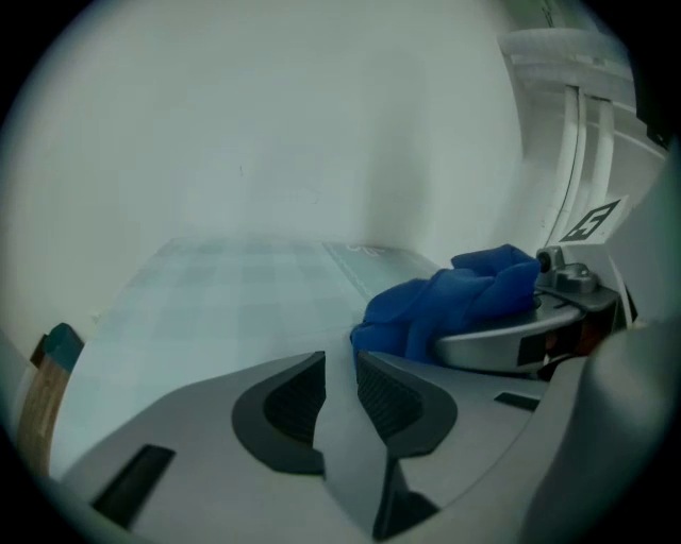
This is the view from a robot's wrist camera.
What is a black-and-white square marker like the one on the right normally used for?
It is normally used to help a camera identify something and track its position.
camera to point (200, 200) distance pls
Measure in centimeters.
28.1
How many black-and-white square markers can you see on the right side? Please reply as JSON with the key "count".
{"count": 1}
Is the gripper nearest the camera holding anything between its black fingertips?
No, nothing
